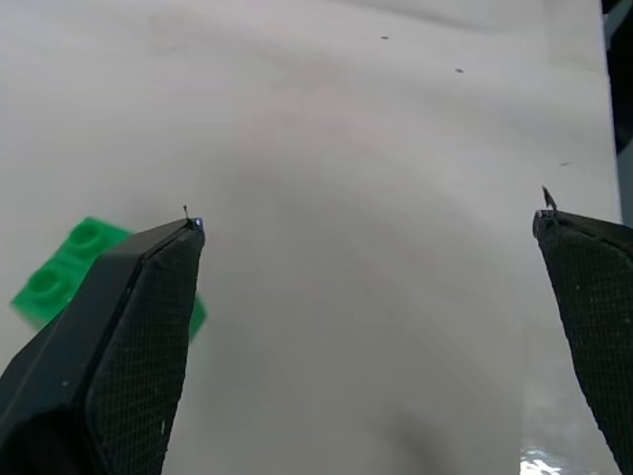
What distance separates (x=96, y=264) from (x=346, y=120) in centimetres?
17.2

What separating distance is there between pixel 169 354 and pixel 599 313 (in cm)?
6.4

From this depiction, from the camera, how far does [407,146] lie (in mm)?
222

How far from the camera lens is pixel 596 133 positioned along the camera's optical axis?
0.741 feet

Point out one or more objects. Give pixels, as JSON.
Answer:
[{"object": "green cube", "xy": [74, 277]}]

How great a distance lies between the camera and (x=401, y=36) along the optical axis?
27.1 cm

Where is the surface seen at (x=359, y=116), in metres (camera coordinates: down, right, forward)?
(-0.054, 0.019, 0.235)

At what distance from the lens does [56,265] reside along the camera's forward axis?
155 mm

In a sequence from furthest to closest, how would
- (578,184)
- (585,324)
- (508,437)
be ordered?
(578,184), (508,437), (585,324)

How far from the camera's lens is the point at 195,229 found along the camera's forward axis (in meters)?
0.10

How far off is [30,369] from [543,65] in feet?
0.85

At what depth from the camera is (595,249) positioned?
82 mm

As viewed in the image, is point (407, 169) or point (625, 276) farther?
point (407, 169)

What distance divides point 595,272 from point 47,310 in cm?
13.2

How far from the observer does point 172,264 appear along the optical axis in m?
0.09

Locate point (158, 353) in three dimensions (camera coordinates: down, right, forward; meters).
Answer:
(0.016, -0.022, 0.077)

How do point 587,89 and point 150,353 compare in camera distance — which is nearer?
point 150,353

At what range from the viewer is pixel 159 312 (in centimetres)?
7.8
